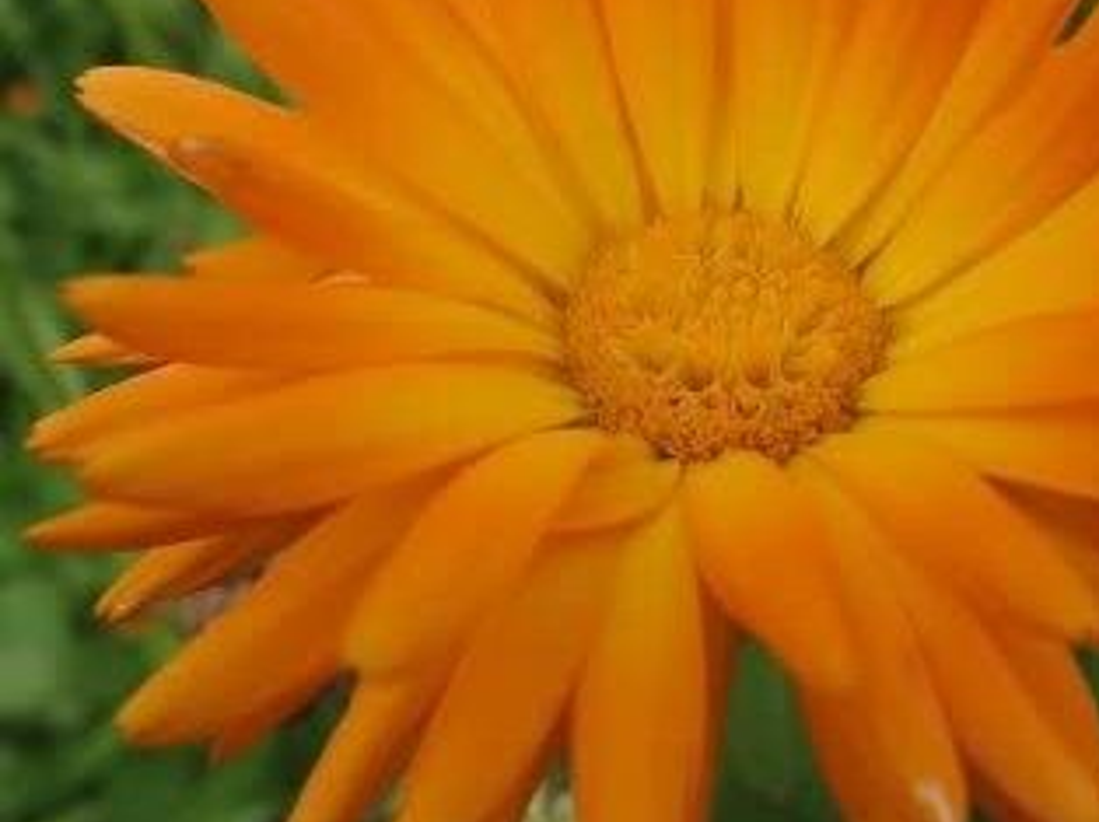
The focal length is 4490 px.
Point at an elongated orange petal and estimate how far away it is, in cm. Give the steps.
Position in the image: (327, 435)
Endpoints: (85, 477), (572, 397)
Apparent size = sqrt((572 - 85)^2 + (477 - 397)^2) = 494 px
True size ≈ 2.4 cm
Distance from the camera = focal length * true size / apparent size = 4490 * 2.4 / 494 = 21.8 cm
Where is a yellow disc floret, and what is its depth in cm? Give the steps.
Position in the image: (722, 337)
Endpoints: (565, 330), (880, 344)
Apparent size = sqrt((880 - 565)^2 + (344 - 330)^2) = 315 px
True size ≈ 1.7 cm
Distance from the camera = focal length * true size / apparent size = 4490 * 1.7 / 315 = 24.2 cm
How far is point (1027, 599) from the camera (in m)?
0.21
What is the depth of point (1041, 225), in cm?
23.7
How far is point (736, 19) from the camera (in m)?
0.25
